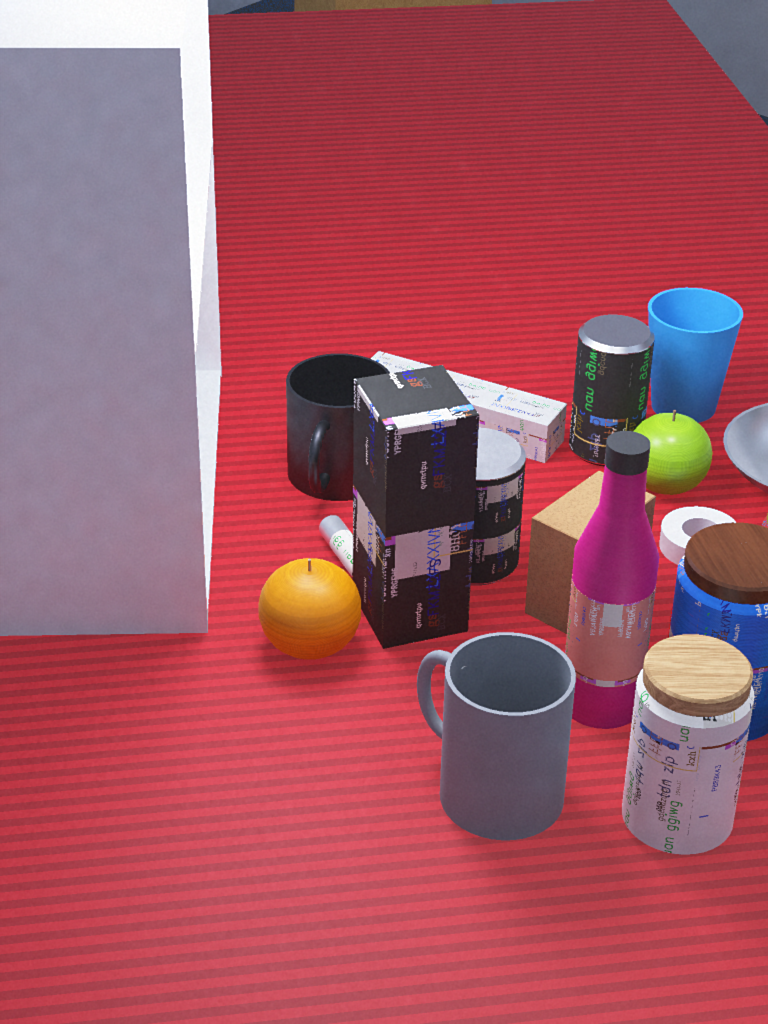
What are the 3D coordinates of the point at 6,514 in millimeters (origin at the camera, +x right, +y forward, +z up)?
(-281, 1405, -2)

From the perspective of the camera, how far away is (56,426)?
1364 millimetres

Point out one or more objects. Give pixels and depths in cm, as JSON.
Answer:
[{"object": "cup", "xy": [691, 354], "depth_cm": 169.2}, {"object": "box", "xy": [413, 503], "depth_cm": 139.4}]

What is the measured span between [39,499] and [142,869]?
0.297 m

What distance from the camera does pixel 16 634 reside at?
1.469 m

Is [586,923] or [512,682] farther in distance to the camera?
[512,682]

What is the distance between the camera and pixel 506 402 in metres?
1.691

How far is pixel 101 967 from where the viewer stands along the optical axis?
119.5 cm

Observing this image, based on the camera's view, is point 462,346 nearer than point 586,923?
No

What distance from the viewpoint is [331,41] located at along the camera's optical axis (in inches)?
99.64

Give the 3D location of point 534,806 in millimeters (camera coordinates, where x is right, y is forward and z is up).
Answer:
(102, 1282, -200)

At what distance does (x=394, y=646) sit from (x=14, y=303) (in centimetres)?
39.6

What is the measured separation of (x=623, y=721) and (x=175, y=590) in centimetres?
35.5

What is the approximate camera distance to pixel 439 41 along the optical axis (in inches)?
99.90

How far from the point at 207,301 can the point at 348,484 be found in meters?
0.255

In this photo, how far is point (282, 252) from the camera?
2.017 metres

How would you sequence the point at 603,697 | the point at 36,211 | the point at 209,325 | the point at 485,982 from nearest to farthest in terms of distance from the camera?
the point at 485,982
the point at 36,211
the point at 603,697
the point at 209,325

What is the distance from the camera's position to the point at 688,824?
1.261 meters
